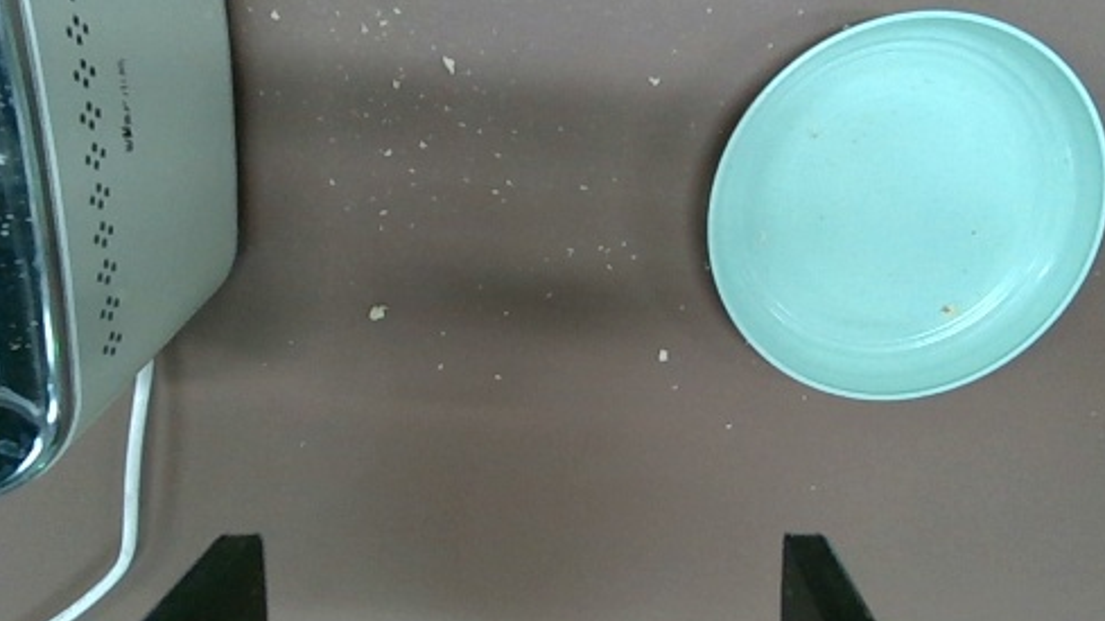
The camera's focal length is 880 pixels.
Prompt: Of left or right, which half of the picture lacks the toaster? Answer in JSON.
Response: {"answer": "right"}

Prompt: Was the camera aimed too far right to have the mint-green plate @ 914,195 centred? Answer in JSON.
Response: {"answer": "no"}

